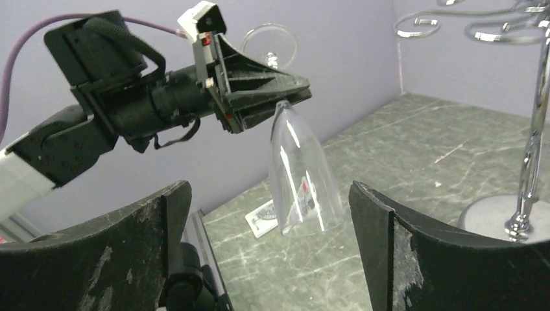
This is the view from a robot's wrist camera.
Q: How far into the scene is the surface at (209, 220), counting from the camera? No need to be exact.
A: approx. 688 millimetres
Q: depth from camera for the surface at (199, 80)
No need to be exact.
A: approx. 269 millimetres
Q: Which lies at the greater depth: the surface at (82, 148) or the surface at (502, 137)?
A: the surface at (502, 137)
